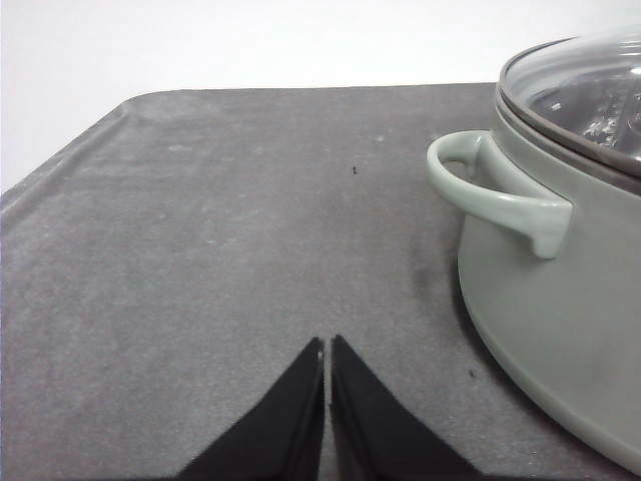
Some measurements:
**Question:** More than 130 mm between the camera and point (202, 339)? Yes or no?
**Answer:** Yes

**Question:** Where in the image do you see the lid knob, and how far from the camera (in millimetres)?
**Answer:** This photo doesn't show any lid knob.

